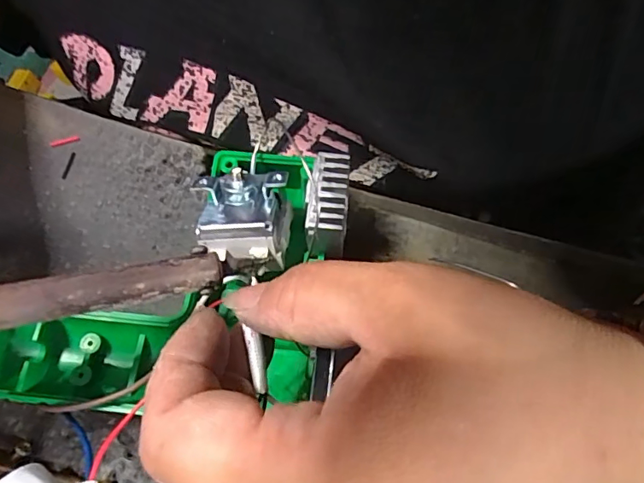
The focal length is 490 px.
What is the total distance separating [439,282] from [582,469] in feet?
0.151

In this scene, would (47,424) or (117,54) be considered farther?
(117,54)

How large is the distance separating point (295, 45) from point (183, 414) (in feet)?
0.446

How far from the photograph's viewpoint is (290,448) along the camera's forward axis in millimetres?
94

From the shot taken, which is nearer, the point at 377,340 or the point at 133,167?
the point at 377,340

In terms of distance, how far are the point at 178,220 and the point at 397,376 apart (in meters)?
0.152

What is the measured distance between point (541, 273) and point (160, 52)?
0.184 m

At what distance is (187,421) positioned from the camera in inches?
4.07

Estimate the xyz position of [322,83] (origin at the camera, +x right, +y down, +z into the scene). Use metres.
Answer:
(0.000, -0.061, 0.190)

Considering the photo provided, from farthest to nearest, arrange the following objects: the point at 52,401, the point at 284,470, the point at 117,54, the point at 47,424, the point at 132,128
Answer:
the point at 132,128 > the point at 117,54 > the point at 47,424 > the point at 52,401 > the point at 284,470

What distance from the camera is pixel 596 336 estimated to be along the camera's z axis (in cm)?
10.4

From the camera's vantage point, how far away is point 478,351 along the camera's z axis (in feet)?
0.329

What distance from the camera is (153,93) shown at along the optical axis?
223 mm

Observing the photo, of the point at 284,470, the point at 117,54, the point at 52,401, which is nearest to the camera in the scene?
the point at 284,470

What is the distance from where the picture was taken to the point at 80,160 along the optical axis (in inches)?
9.48

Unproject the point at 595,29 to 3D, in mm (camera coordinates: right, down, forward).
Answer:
(97, -75, 174)

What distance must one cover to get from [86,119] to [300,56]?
0.127m

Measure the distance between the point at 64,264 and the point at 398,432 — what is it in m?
0.178

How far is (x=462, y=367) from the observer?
3.91 inches

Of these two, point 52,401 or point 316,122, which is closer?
point 52,401

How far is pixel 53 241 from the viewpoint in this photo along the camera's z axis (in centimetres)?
22.0

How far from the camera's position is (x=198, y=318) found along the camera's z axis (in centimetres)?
13.4

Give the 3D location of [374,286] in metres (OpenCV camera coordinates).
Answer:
(0.013, 0.011, 0.117)
